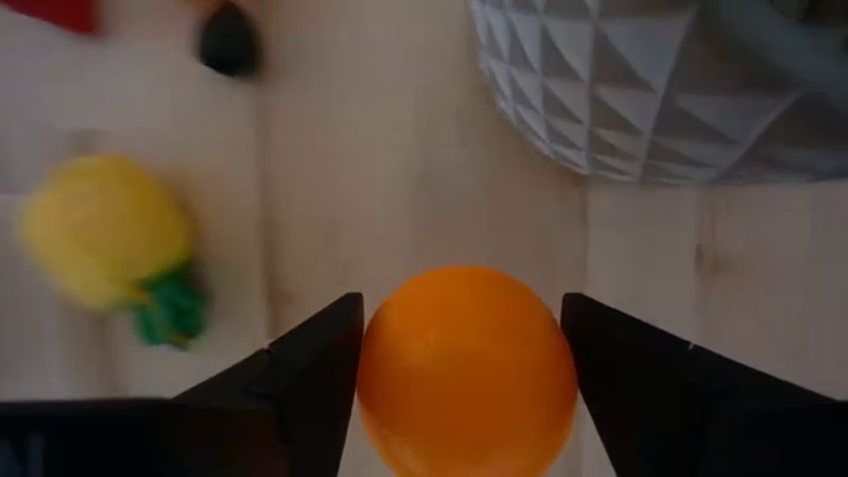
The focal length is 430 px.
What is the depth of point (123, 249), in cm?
15.1
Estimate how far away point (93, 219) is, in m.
0.15
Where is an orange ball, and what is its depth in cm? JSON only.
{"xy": [467, 391], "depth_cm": 8.9}
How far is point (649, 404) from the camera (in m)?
0.07
